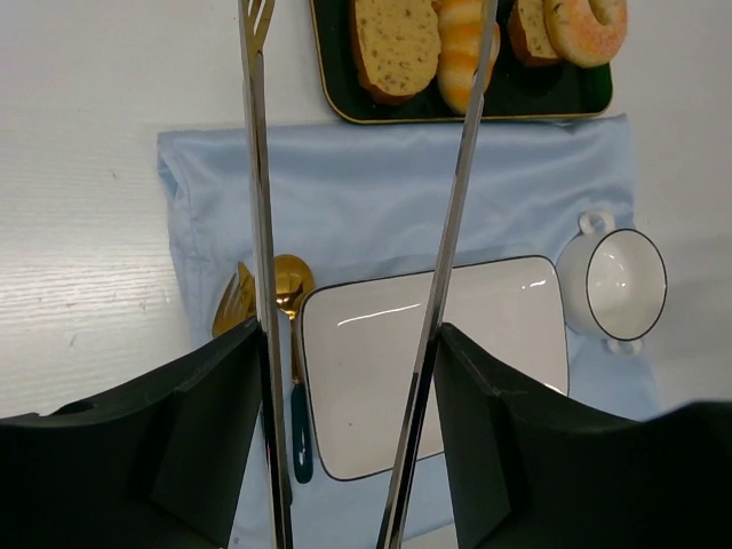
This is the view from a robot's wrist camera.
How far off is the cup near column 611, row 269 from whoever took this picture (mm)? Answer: Around 458 mm
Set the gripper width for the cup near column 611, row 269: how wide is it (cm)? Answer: Around 11.5 cm
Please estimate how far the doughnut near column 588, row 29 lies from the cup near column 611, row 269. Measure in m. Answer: Around 0.228 m
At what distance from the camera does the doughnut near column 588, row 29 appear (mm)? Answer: Around 398 mm
